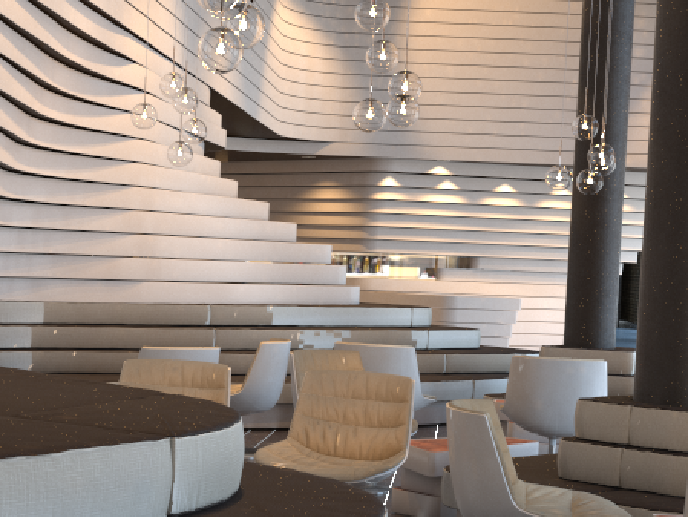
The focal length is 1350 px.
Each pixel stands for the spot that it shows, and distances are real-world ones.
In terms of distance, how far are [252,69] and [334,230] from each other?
4538 millimetres

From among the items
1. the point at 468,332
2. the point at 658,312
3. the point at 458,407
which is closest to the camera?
the point at 458,407

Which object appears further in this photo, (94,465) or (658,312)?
(658,312)

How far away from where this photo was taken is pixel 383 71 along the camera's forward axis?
702 cm

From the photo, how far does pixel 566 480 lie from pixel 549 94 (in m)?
13.0

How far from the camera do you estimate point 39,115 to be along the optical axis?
8833 millimetres

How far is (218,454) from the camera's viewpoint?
9.31 ft

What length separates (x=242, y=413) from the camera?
873cm

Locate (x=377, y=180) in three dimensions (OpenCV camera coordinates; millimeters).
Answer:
(436, -1051, 18668)

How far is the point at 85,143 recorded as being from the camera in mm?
9631

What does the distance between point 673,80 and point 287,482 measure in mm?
3494

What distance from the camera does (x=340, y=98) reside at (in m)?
18.2

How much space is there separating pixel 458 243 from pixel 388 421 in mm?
13877

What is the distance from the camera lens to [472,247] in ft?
64.2

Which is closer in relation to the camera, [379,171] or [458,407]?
[458,407]

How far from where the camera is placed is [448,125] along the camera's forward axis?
60.5 feet

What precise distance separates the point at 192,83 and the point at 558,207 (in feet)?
29.2

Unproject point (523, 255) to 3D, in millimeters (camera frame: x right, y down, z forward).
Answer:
(2516, -27, 19825)

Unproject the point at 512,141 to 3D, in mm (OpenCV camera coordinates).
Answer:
(2200, -1530, 18558)

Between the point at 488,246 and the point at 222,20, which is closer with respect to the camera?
the point at 222,20

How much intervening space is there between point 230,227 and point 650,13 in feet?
31.0

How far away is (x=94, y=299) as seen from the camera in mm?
10064

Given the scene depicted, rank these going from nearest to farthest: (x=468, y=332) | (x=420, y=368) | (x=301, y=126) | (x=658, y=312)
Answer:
(x=658, y=312) < (x=420, y=368) < (x=468, y=332) < (x=301, y=126)
